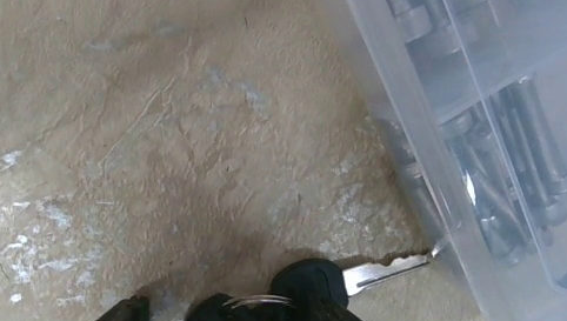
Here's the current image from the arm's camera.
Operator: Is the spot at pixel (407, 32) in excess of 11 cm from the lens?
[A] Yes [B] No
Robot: [A]
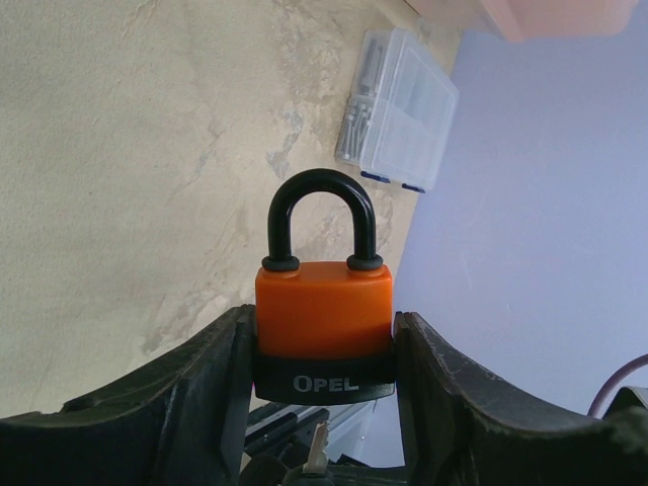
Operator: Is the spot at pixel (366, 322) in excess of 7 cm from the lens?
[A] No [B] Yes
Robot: [B]
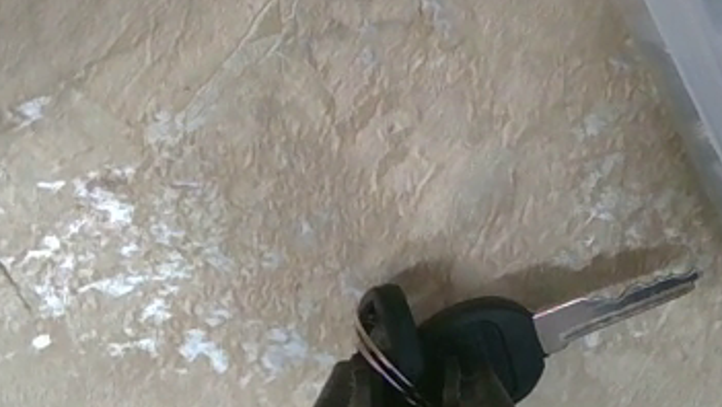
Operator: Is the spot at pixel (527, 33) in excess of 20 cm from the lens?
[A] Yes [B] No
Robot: [B]
